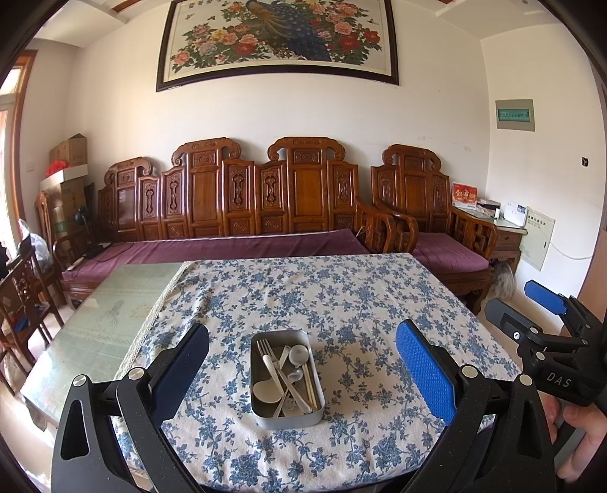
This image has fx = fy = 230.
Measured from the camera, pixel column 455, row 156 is 1533mm away.
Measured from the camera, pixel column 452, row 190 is 1586mm away.
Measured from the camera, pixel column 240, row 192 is 1482mm away.
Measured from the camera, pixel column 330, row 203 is 1539mm away.
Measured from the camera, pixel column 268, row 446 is 290mm away.
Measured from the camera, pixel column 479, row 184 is 1632mm away.
